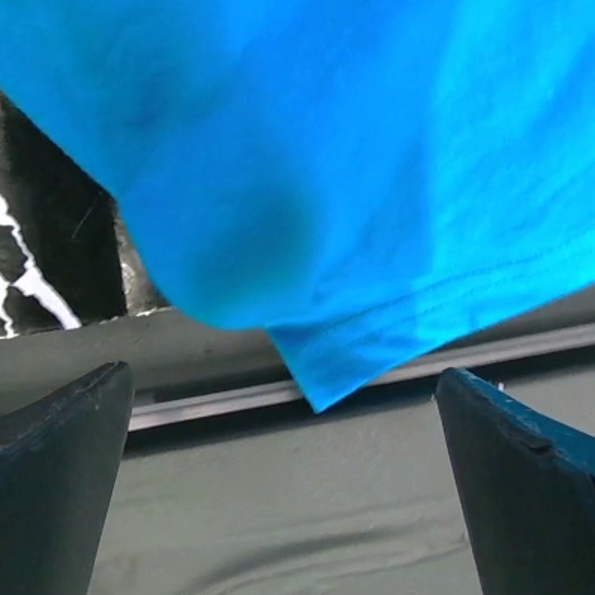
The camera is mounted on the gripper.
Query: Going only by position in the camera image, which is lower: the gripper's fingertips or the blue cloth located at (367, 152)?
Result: the gripper's fingertips
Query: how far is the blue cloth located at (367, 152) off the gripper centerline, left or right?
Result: 19 millimeters right
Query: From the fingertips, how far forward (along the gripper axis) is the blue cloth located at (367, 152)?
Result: 29 millimeters
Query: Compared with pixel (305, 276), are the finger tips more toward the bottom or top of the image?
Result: bottom
